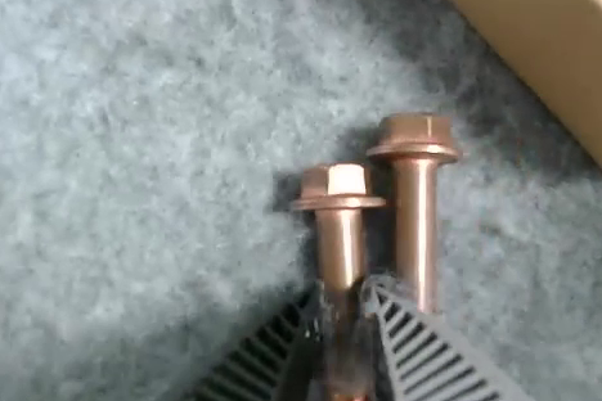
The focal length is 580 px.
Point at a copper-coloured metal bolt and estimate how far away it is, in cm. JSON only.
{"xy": [416, 143], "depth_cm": 11.5}
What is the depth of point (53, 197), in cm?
12.5
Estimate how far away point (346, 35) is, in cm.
12.9
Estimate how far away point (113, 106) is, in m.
0.127
